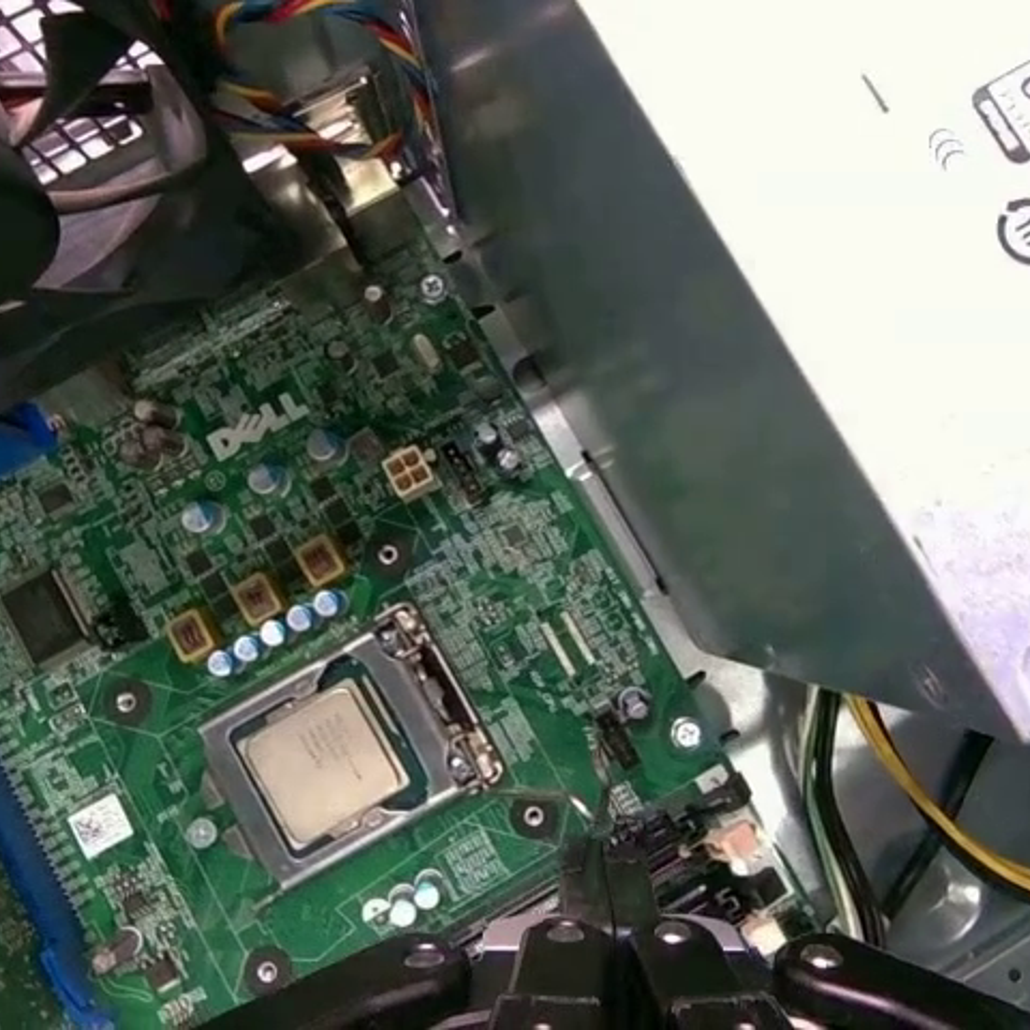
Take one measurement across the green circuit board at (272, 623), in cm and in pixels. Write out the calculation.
Actual size ≈ 16.4 cm
Edges: (127, 364), (444, 929)
Apparent size = √((444 - 127)² + (929 - 364)²) = 648 px
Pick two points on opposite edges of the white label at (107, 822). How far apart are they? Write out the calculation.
Actual size ≈ 1.4 cm
Edges: (76, 838), (126, 813)
Apparent size = √((126 - 76)² + (838 - 813)²) = 56 px
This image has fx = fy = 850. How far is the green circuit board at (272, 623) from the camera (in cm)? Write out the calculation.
Depth = focal length · actual size / apparent size = 850 · 16.4 / 648 = 21.5 cm
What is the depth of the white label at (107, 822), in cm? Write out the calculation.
Depth = focal length · actual size / apparent size = 850 · 1.4 / 56 = 21.2 cm
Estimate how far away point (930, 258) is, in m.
0.080
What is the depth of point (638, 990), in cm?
10.0
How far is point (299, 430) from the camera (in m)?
0.220
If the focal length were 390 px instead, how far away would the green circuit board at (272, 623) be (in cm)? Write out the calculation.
Depth = focal length · actual size / apparent size = 390 · 16.4 / 648 = 9.9 cm
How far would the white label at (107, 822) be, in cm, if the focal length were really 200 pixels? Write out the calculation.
Depth = focal length · actual size / apparent size = 200 · 1.4 / 56 = 5.0 cm
